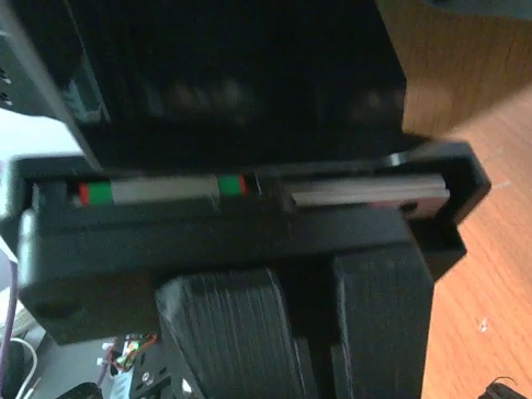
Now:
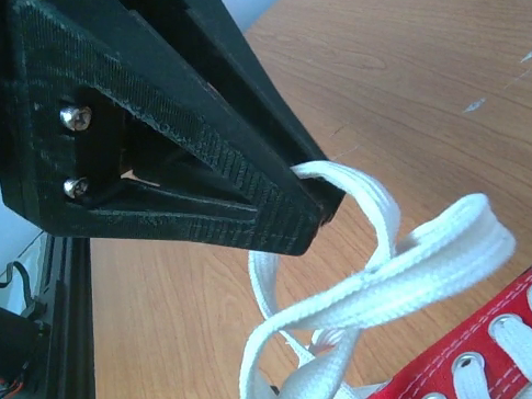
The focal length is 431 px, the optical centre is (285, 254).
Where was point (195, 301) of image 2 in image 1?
hidden
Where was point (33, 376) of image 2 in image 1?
[166, 333]
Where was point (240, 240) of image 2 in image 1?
moved
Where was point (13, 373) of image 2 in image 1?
[150, 326]
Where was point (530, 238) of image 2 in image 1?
out of view
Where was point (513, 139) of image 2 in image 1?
out of view
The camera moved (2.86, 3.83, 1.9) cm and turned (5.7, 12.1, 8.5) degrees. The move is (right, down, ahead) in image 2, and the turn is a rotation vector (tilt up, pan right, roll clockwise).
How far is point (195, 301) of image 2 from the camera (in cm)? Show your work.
Same point in image 1: hidden, so can't triangulate
Depth by eye ≈ 30.5 cm
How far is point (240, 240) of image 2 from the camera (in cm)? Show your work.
Same point in image 1: it moved, so can't triangulate
Depth by eye ≈ 10.9 cm
